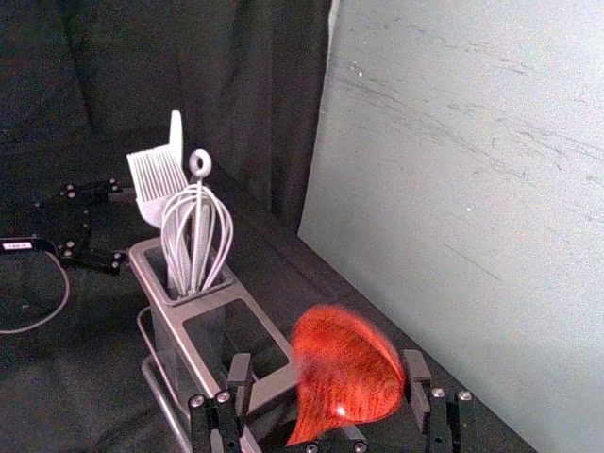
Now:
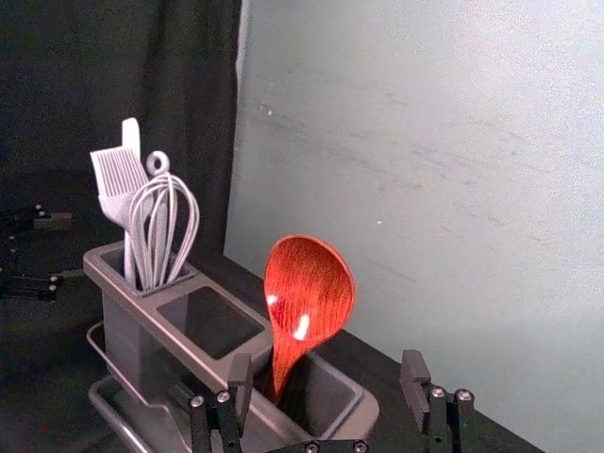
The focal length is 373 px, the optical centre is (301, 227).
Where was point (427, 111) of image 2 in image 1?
[550, 84]
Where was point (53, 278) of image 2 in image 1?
[116, 255]
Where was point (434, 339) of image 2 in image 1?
[515, 345]
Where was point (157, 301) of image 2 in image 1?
[185, 313]
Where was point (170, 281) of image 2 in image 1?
[204, 289]
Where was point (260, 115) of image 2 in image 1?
[350, 76]
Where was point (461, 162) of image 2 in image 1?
[585, 151]
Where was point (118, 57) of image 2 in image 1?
[207, 14]
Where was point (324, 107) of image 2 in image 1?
[420, 71]
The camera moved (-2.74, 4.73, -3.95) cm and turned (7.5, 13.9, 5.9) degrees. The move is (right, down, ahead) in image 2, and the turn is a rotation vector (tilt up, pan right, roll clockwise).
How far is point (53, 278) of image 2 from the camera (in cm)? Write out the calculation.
Match in image 1: (116, 255)
Lens distortion: small
Without the rotation = (116, 255) rotated by (-7.5, -13.9, -5.9) degrees = (-14, 343)
Shift in x = -14 − 53 = -67 px
Pixels from centre = -14 − 301 = -315 px
Depth = (focal length × move right − pixels from centre × move ahead) ÷ shift = (373 × (-2.74) − (-315) × (-3.95)) ÷ (-67) = (-1022.02 − 1244.25) ÷ (-67) = -2266.27 ÷ (-67) = 33.8 cm
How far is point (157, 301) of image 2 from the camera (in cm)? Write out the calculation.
Match in image 1: (185, 313)
Lens distortion: small
Without the rotation = (185, 313) rotated by (-7.5, -13.9, -5.9) degrees = (81, 399)
Shift in y = 399 − 301 = 98 px
Pixels from centre = 399 − 227 = 172 px
Depth = (focal length × move down − pixels from centre × move ahead) ÷ shift = (373 × 4.73 − 172 × (-3.95)) ÷ 98 = (1764.29 − (-679.4)) ÷ 98 = 2443.69 ÷ 98 = 24.9 cm
